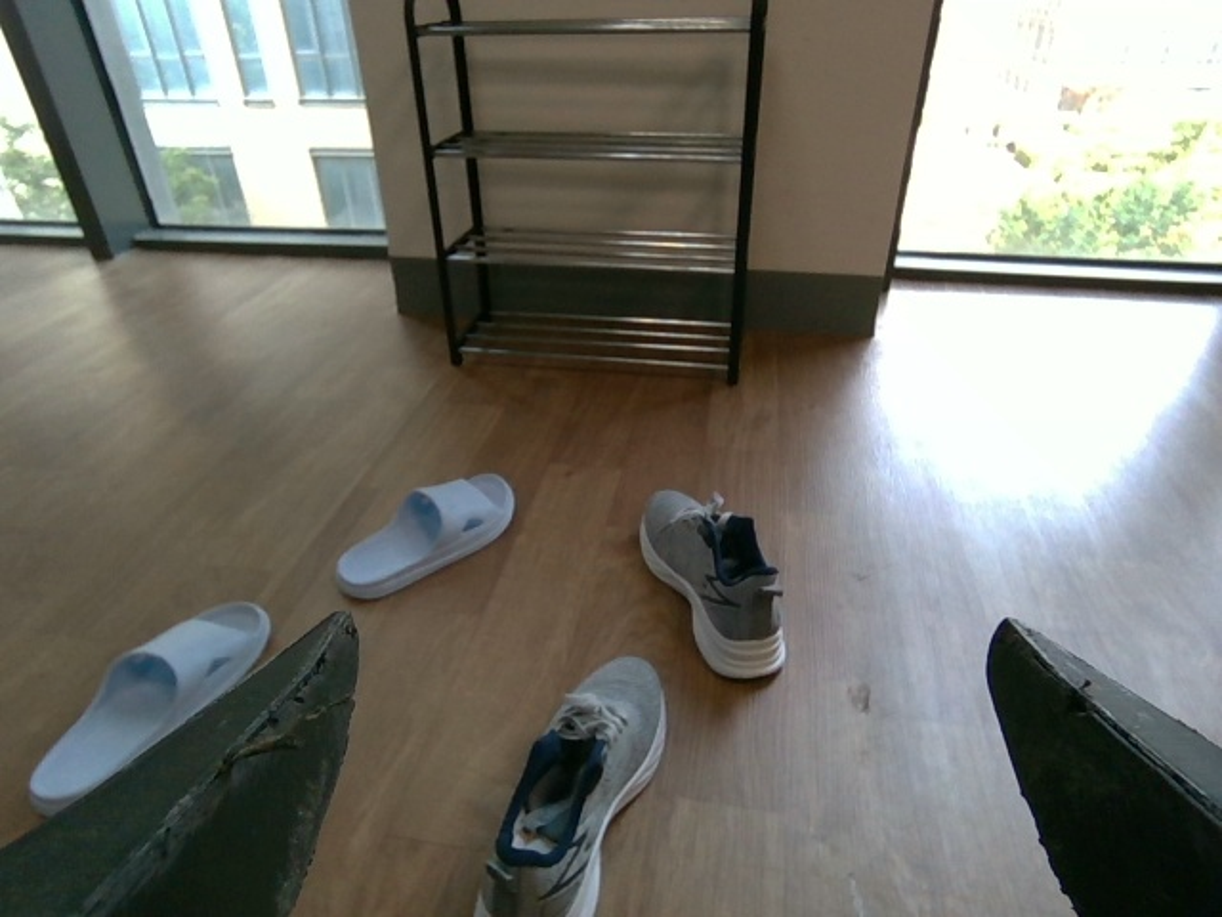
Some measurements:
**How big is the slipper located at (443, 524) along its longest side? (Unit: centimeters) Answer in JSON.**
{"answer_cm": 23.0}

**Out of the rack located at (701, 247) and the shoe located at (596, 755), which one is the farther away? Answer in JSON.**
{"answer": "rack"}

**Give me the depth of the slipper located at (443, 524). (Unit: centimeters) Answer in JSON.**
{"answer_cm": 86.5}

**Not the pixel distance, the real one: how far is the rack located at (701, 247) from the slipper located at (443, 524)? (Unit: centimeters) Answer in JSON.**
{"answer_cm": 76.3}

